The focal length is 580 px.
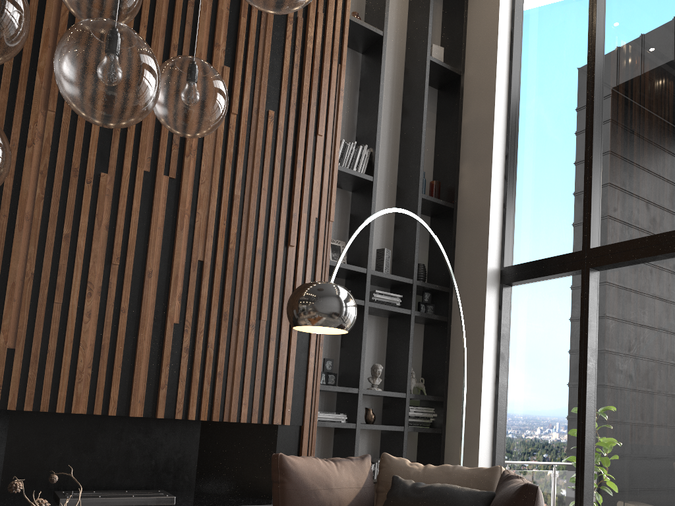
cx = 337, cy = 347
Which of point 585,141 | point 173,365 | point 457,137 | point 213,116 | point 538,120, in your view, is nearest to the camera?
point 213,116

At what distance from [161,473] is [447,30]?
5.11 m

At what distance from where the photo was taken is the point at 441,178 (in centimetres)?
571

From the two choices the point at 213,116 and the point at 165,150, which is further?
the point at 165,150

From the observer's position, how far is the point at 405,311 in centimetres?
512

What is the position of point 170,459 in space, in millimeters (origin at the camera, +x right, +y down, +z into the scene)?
(-1228, 828, 4241)

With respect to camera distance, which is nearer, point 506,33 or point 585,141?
point 585,141

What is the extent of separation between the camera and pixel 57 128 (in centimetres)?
354

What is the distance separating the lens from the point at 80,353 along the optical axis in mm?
3515

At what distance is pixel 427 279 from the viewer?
5.71 meters

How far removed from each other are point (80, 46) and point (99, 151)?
104 inches

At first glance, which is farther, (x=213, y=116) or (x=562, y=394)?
(x=562, y=394)

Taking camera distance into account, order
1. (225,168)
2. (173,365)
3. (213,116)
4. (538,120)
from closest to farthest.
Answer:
1. (213,116)
2. (173,365)
3. (225,168)
4. (538,120)

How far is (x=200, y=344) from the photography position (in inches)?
154

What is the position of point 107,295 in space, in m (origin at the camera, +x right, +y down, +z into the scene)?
(-1.45, -0.32, 3.64)

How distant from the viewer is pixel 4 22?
1.20 metres

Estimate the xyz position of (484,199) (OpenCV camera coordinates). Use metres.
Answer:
(1.34, -1.34, 5.23)

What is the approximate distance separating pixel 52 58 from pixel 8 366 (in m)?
1.89

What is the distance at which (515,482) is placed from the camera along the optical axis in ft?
9.46

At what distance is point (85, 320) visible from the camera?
354 centimetres

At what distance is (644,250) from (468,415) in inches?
75.7

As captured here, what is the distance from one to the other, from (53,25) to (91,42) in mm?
2898

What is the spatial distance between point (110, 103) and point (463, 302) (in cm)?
433
